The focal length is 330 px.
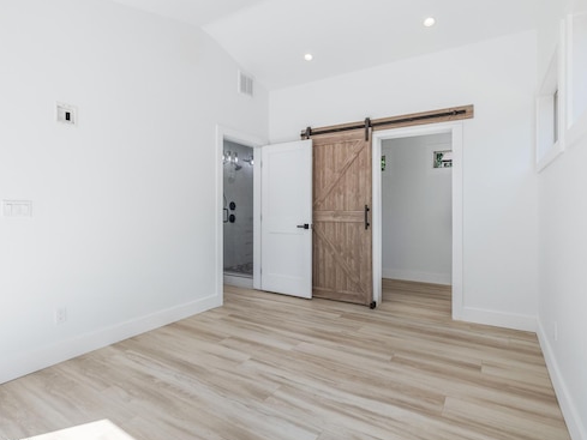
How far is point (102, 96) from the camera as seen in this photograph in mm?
2980

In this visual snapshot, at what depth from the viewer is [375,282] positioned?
4192 millimetres

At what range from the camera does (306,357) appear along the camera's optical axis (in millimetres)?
2770

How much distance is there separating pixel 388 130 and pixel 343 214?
3.91 feet

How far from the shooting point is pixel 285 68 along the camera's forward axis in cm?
443

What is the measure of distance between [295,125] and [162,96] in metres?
1.93

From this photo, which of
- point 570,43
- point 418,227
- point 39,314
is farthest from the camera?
point 418,227

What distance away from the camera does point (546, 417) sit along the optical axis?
77.4 inches

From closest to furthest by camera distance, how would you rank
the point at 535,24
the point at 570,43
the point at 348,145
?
1. the point at 570,43
2. the point at 535,24
3. the point at 348,145

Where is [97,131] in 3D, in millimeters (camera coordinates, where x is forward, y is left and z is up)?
(2950, 1744, 794)

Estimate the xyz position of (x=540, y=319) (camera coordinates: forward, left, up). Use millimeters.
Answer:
(3074, -2289, -919)

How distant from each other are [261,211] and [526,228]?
129 inches

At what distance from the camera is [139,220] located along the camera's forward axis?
10.8 ft

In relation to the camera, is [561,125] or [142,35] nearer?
[561,125]

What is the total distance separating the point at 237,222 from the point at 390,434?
16.1ft

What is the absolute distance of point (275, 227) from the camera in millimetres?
4790

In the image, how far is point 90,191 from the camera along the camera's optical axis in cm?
292

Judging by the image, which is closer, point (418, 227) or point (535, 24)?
point (535, 24)

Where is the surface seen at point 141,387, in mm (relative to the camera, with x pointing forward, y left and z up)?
(2332, 1056, -1163)

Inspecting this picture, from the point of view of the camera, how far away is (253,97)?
4700mm

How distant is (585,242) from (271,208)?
364 centimetres

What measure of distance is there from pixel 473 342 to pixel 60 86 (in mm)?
4215

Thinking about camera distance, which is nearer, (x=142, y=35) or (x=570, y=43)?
(x=570, y=43)
